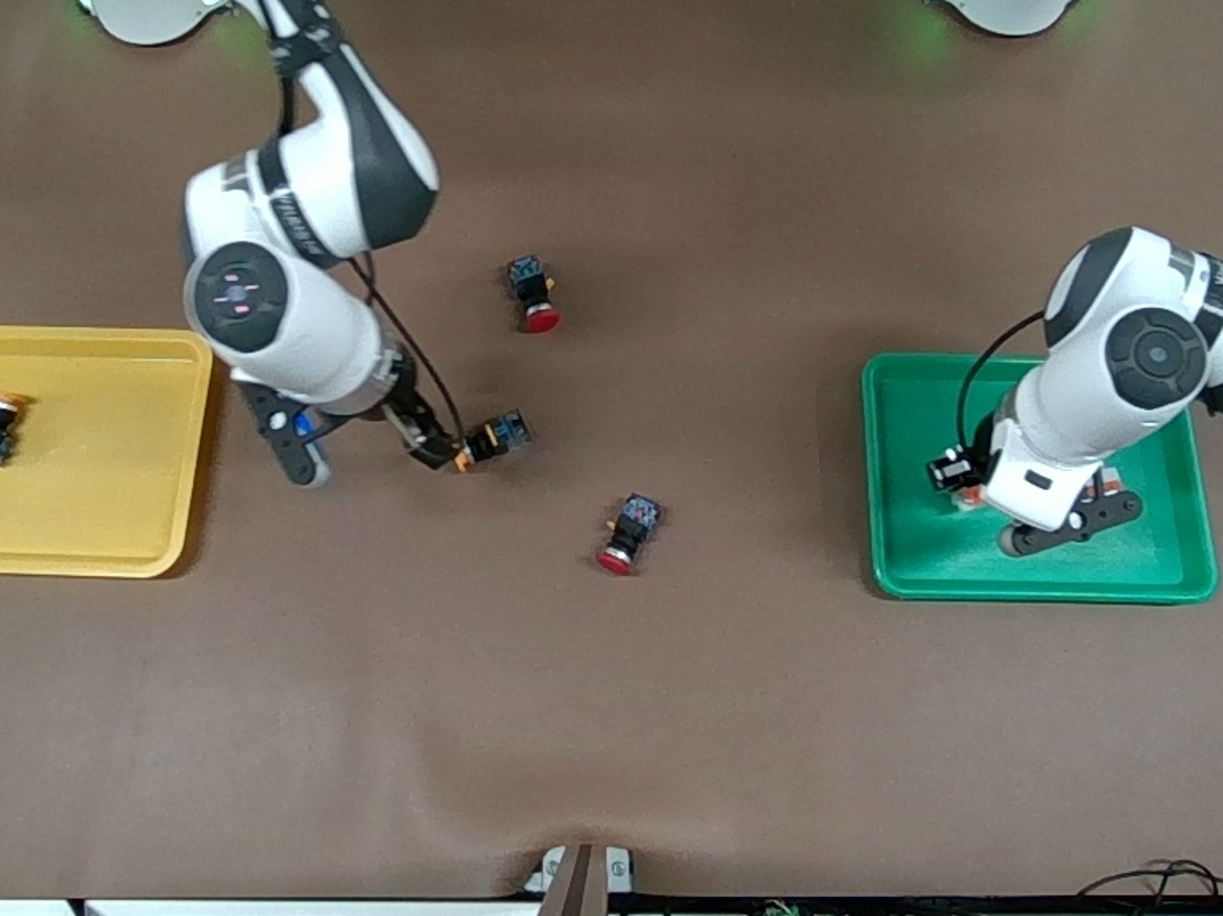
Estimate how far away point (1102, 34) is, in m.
1.257
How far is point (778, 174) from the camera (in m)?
1.204
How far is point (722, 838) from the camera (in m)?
0.959
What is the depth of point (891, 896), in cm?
94.5
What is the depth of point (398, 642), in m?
1.030
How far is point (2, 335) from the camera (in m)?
1.128
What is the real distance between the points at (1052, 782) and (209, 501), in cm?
87.1
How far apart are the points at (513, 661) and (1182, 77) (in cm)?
103.3
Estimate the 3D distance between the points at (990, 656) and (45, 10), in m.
1.316
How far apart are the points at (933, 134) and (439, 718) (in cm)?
84.8
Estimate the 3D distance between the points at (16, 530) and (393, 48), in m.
0.690
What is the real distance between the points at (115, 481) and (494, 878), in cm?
55.2
